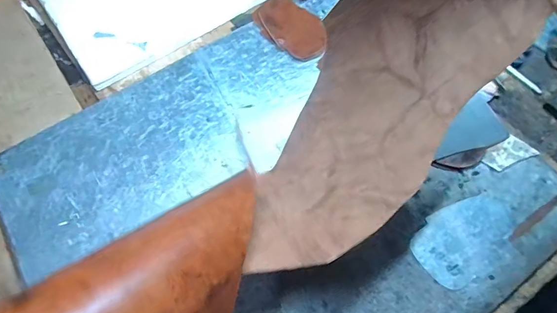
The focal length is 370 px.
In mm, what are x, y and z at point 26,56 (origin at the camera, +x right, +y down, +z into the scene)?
(-484, -192, 685)

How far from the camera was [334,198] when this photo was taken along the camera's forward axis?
499 millimetres

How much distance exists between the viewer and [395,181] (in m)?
0.478

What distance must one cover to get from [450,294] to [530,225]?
0.162m

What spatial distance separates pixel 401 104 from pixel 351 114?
69 mm

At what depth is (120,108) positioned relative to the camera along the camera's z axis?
64.4cm

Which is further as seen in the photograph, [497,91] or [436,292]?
[497,91]

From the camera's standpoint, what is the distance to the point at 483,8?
427mm

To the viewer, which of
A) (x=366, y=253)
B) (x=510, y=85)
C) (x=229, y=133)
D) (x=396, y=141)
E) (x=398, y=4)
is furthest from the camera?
(x=510, y=85)

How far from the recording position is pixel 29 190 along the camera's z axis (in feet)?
1.907

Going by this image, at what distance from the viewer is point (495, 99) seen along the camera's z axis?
684 millimetres

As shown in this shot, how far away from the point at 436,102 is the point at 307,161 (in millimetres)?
197

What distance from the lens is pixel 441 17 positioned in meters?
0.434

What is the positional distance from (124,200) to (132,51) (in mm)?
294

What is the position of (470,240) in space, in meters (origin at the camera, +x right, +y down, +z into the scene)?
(0.282, 0.123, 0.553)

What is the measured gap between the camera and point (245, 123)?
634 millimetres

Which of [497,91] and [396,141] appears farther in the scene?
[497,91]

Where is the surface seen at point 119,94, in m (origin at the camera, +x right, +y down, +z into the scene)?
(-0.291, -0.114, 0.660)

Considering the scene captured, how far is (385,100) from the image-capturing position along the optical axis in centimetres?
49.8

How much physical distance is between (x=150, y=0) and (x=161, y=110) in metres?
0.250

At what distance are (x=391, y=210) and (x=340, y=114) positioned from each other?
0.154 metres

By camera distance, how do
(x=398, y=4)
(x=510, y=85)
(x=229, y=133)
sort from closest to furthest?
(x=398, y=4) → (x=229, y=133) → (x=510, y=85)

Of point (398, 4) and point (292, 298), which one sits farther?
point (292, 298)
